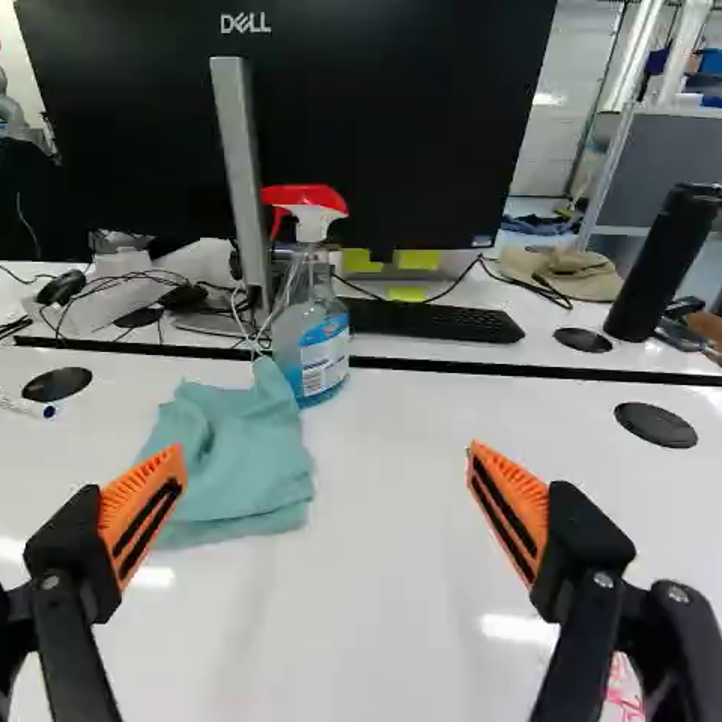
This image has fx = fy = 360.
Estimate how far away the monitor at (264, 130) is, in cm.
53.0
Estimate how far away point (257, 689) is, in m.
0.24
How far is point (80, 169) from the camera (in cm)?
54.8
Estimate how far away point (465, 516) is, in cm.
35.0
